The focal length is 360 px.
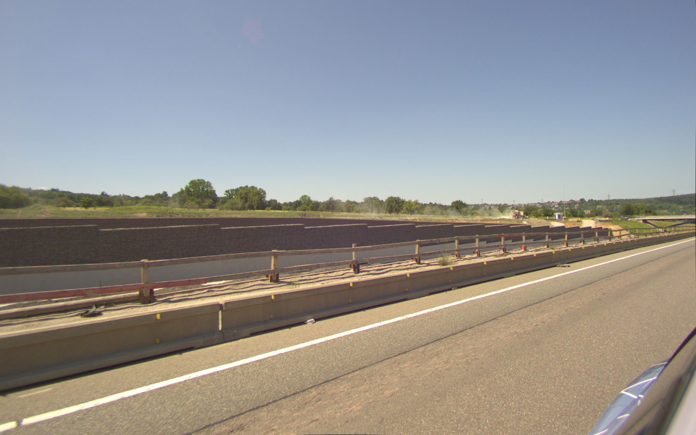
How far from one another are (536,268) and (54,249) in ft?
107

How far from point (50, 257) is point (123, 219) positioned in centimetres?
4704

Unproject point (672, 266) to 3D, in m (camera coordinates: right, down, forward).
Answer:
(9.86, 1.54, 10.79)

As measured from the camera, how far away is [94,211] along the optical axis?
7569 cm

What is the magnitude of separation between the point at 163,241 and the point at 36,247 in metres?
8.72

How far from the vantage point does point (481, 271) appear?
894cm

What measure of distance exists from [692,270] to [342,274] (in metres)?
10.1

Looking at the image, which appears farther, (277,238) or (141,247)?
(277,238)

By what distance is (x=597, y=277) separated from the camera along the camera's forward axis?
29.4 feet

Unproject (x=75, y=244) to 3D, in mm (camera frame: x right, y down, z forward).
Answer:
(-21137, 2361, 28433)

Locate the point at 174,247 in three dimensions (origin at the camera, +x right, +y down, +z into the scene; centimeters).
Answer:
(-1549, 296, 3297)

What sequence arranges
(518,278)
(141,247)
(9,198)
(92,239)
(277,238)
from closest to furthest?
(518,278) < (92,239) < (141,247) < (277,238) < (9,198)

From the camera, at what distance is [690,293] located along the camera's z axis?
703 cm

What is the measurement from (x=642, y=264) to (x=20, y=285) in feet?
119

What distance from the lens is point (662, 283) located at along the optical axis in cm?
805

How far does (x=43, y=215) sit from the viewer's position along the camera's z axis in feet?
202

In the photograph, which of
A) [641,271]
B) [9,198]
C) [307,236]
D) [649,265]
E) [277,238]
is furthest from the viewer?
[9,198]

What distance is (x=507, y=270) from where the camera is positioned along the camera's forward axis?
9.68 m

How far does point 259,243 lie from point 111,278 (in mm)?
13509

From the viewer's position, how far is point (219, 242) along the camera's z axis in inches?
1402

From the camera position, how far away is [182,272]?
33.0 metres

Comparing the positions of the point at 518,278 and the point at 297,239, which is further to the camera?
the point at 297,239

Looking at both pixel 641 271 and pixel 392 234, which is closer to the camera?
pixel 641 271
